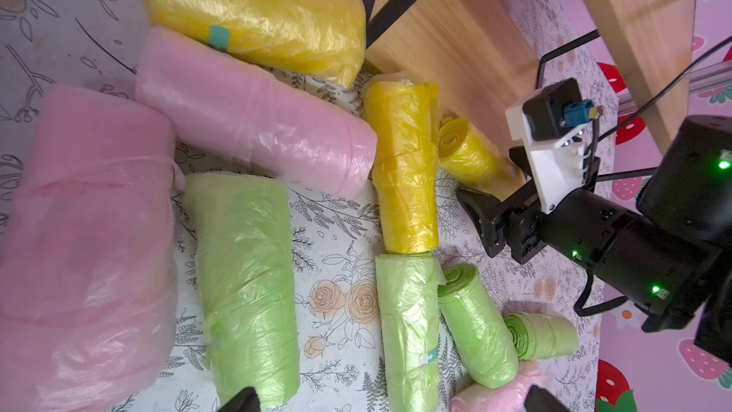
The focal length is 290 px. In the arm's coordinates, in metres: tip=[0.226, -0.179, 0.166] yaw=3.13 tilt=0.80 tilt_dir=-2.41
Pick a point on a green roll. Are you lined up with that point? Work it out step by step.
Green roll: at (247, 288)
Spot straight below the gripper: (291, 323)
Gap right in the picture ≈ -0.027 m
Gap up in the picture ≈ 0.025 m
Picture right, in the arm's axes = (cos(yaw), sin(yaw)) = (cos(3.13), sin(3.13)) = (-1.000, 0.012)
Picture up, in the arm's axes = (-sin(yaw), cos(yaw)) = (-0.012, -1.000)
Move = gap right × picture right + gap up × picture up = -0.027 × (-1.000, 0.012) + 0.025 × (-0.012, -1.000) = (0.027, -0.025) m
Goal = tip + move = (0.226, -0.179) + (0.027, -0.025) = (0.253, -0.204) m
Length of the move = √(0.027² + (-0.025)²) = 0.037 m
Lined up (within 0.02 m)? 0.037 ≥ 0.02, so no
